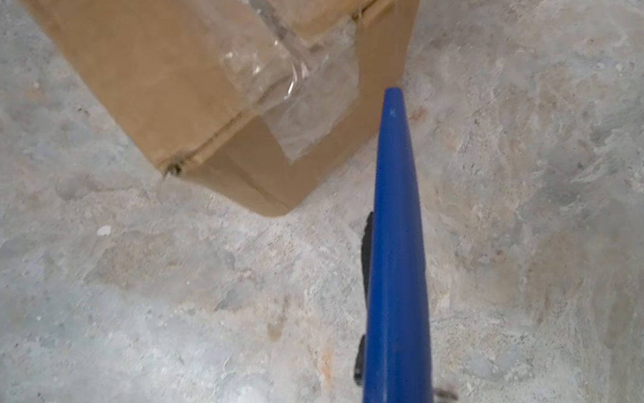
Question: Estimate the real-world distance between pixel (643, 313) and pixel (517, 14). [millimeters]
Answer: 243

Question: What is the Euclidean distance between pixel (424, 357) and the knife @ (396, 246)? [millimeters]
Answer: 24

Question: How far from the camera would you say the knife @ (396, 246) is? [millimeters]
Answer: 94

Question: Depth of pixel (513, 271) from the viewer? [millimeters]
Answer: 289

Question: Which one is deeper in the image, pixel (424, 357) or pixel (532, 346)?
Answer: pixel (532, 346)

